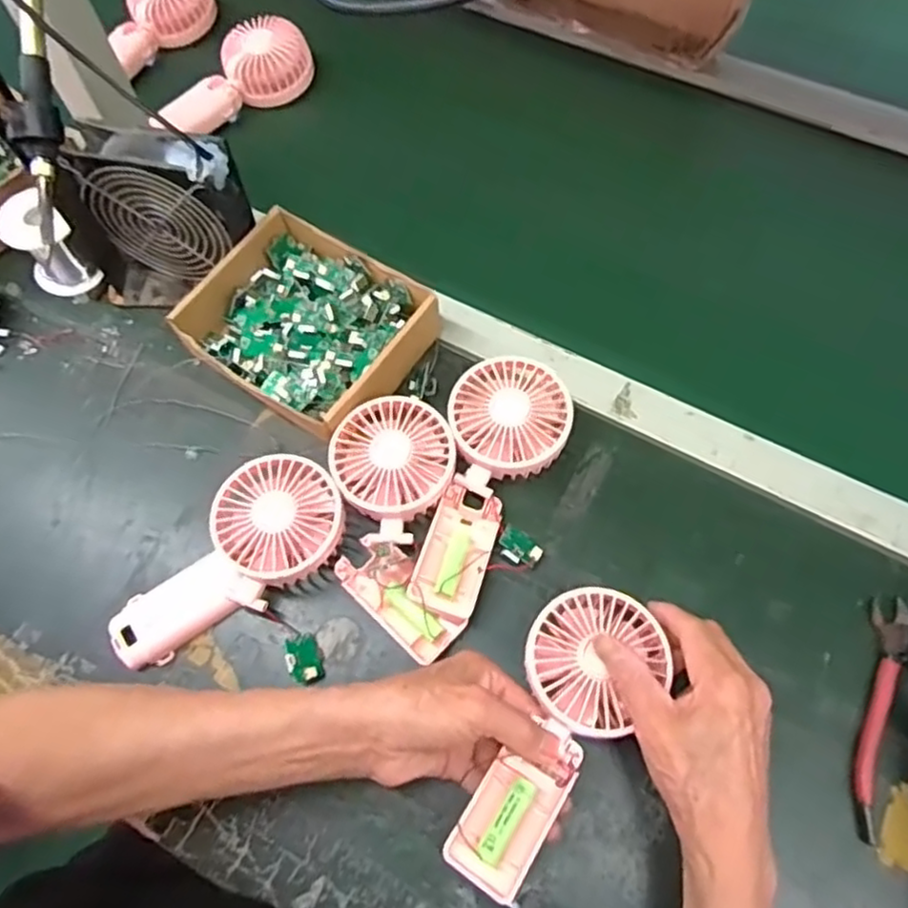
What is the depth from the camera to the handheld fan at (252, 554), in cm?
47.3
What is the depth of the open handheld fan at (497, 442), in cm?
48.6
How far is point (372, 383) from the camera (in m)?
0.522
